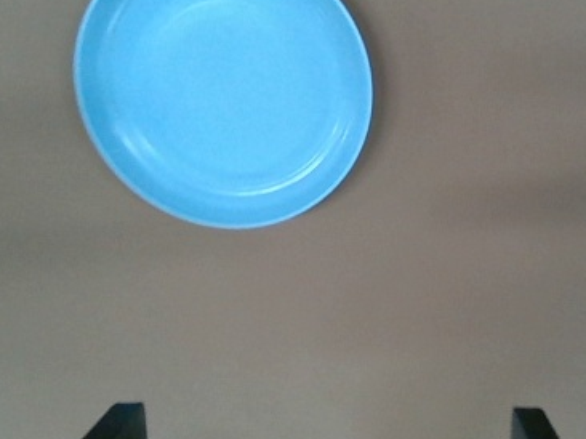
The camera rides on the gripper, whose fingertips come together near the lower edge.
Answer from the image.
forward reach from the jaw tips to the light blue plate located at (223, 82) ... 284 millimeters.
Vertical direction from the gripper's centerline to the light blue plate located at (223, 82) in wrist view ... Up.
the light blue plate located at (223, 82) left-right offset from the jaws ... 93 millimeters to the left.
